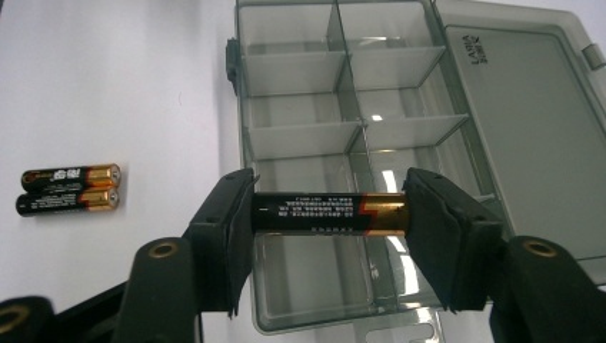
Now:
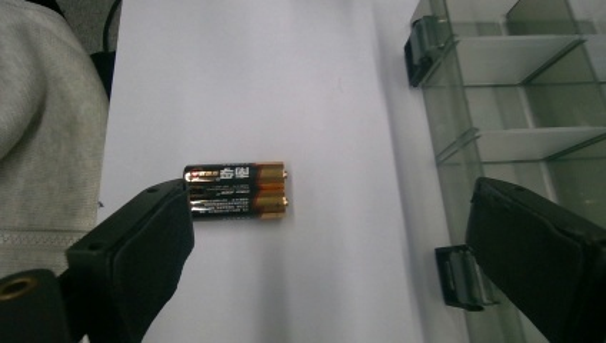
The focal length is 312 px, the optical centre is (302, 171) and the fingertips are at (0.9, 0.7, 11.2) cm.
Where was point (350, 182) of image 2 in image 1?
[179, 178]
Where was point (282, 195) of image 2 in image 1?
[106, 190]
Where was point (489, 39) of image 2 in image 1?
[274, 56]
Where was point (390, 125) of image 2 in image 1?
[218, 129]
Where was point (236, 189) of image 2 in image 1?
[69, 187]
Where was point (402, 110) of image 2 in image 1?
[229, 117]
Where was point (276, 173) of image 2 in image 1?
[104, 173]
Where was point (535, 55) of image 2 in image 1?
[323, 67]
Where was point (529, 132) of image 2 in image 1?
[290, 128]
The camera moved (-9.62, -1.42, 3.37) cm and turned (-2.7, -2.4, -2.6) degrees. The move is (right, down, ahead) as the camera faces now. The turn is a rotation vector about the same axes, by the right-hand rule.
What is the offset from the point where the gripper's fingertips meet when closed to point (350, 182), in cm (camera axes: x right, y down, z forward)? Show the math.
Same point in image 1: (179, 178)
Lens distortion: small
Corrected for the turn = (179, 178) rotated by (2.7, 2.4, 2.6) degrees = (194, 158)
Disparity in x = 194 - 350 = -156 px
Pixels from centre = 194 - 302 = -108 px
Depth = (focal length * move right - pixels from centre * move ahead) / disparity = (312 * (-9.62) - (-108) * 3.37) / (-156) = (-3001.44 - (-363.96)) / (-156) = -2637.48 / (-156) = 16.9 cm
Right of the camera = (x - centre x) * depth / focal length = (350 - 302) * 16.9 / 312 = 2.6 cm
Down from the camera = (y - centre y) * depth / focal length = (182 - 171) * 16.9 / 312 = 0.6 cm
Offset = (right, down, depth) - fingertips = (2.6, 0.6, 16.9) - (0.9, 0.7, 11.2) = (1.7, -0.1, 5.7) cm
Would closing now pinch that exact spot? no
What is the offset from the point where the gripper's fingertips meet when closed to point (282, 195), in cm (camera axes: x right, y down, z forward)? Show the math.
Same point in image 1: (106, 190)
Lens distortion: small
Corrected for the turn = (106, 190) rotated by (2.7, 2.4, 2.6) degrees = (124, 167)
Disparity in x = 124 - 282 = -158 px
Pixels from centre = 124 - 302 = -178 px
Depth = (focal length * move right - pixels from centre * move ahead) / disparity = (312 * (-9.62) - (-178) * 3.37) / (-158) = (-3001.44 - (-599.86)) / (-158) = -2401.58 / (-158) = 15.2 cm
Right of the camera = (x - centre x) * depth / focal length = (282 - 302) * 15.2 / 312 = -1.0 cm
Down from the camera = (y - centre y) * depth / focal length = (195 - 171) * 15.2 / 312 = 1.2 cm
Offset = (right, down, depth) - fingertips = (-1.0, 1.2, 15.2) - (0.9, 0.7, 11.2) = (-1.9, 0.5, 4.0) cm
Would closing now pinch that exact spot? no
